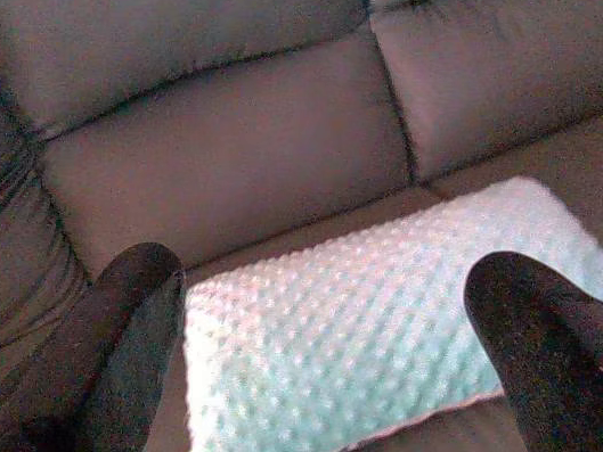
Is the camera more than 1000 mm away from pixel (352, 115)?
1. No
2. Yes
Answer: 1.
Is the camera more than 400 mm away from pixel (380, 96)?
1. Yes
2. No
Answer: 1.
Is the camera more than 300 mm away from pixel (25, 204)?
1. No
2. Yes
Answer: 2.
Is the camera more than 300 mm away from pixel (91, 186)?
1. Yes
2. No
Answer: 1.
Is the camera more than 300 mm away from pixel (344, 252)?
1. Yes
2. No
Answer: 1.
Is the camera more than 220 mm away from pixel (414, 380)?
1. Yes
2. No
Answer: 1.
